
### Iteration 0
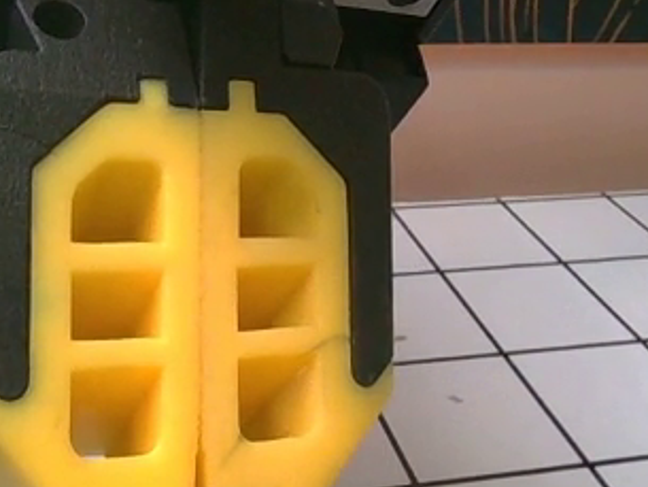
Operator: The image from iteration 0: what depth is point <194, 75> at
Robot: I'd say 10.2 centimeters.

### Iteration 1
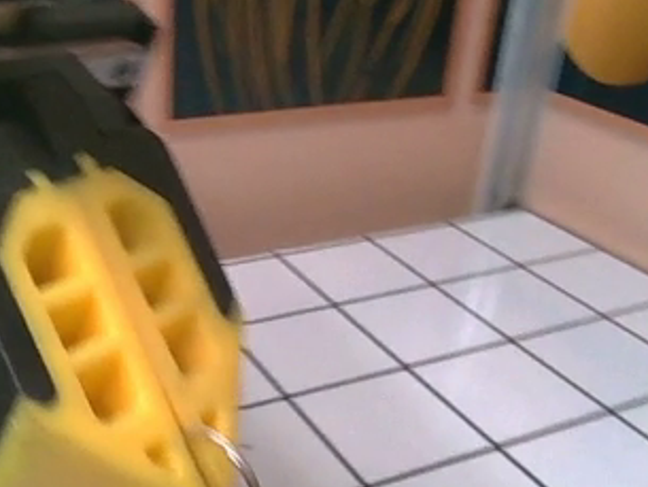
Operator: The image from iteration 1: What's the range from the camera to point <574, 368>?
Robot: It's about 64.9 centimeters away.
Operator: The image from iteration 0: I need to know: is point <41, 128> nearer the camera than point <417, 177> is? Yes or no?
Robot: yes

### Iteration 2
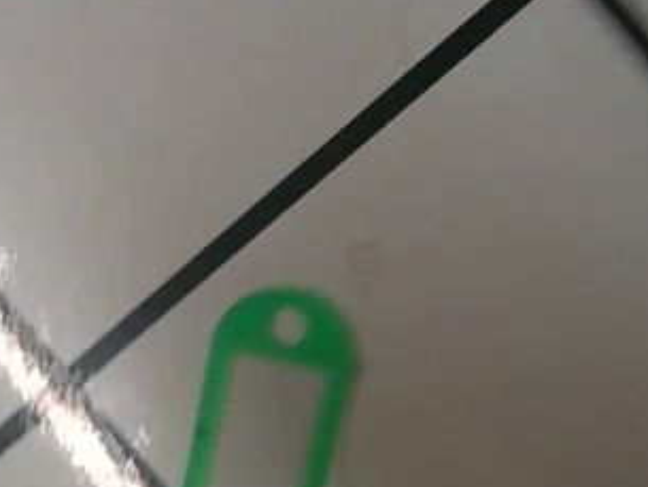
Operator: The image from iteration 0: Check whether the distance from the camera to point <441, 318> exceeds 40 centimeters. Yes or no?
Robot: yes
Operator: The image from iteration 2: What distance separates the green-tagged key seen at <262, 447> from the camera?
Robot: About 13.3 centimeters.
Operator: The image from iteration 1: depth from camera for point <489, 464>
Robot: The camera is 53.4 centimeters from point <489, 464>.
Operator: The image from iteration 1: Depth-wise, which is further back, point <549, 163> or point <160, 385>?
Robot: The more distant is point <549, 163>.
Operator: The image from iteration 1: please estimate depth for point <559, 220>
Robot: 94.2 centimeters or so.
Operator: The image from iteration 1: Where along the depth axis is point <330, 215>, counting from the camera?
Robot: 88.5 centimeters, roughly.
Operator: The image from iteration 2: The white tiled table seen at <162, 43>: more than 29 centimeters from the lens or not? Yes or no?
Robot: no
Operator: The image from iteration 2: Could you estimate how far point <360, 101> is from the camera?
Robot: The depth is 12.9 centimeters.
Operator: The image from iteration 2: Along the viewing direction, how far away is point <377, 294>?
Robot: 13.1 centimeters.
